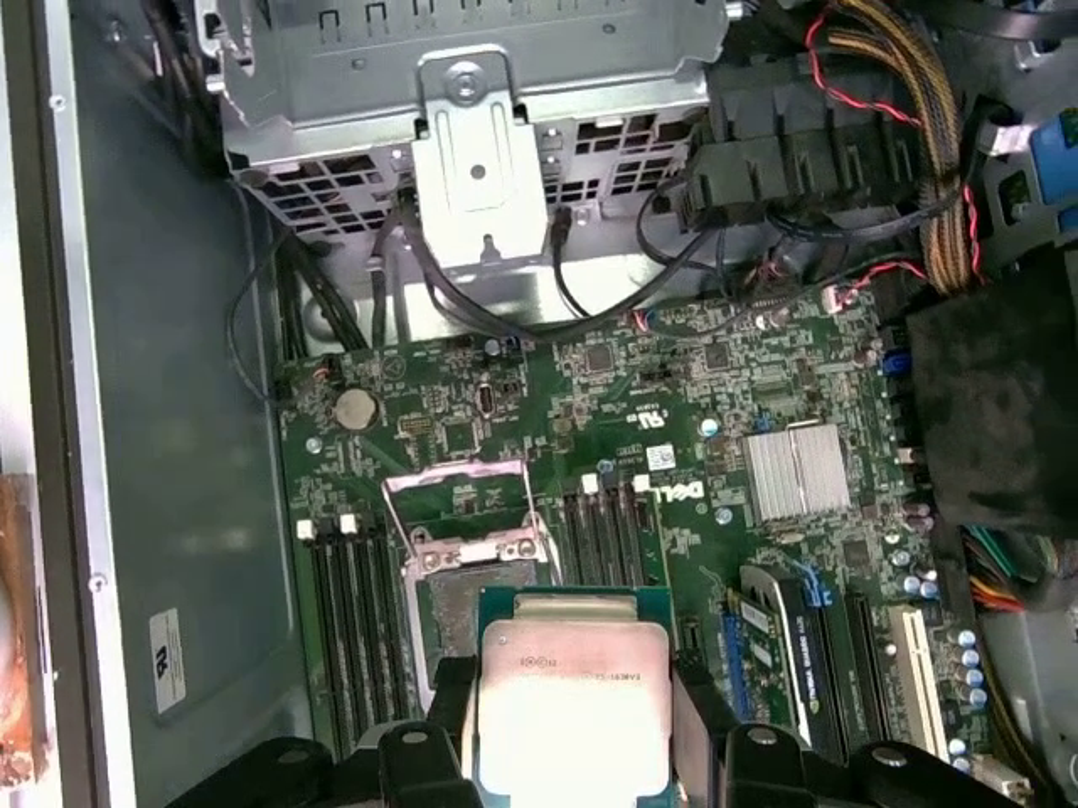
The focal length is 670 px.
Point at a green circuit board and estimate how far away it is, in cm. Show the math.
Position in the image: (627, 421)
Opposite edges: (296, 547), (906, 522)
Size in the image = √((906 − 296)² + (547 − 522)²) = 611 px
Real size ≈ 29.5 cm
Depth = focal length × real size / size in the image = 670 × 29.5 / 611 = 32.3 cm
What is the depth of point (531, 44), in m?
0.26
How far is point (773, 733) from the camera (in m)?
0.11
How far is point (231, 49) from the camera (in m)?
0.21
